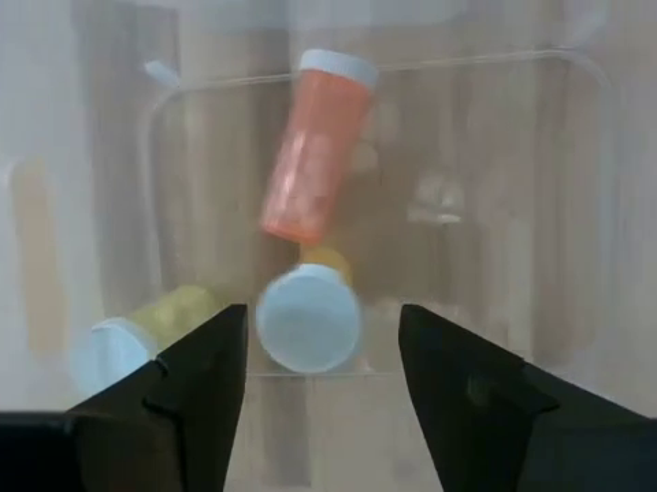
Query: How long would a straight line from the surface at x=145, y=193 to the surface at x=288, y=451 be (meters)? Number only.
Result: 0.135
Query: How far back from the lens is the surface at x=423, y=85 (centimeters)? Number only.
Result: 17.5
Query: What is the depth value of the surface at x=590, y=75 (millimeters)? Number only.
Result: 173
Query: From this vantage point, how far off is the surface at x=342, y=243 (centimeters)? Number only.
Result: 18.7
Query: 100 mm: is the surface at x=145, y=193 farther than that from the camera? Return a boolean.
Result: true
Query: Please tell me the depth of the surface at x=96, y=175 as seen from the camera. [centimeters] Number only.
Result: 18.8
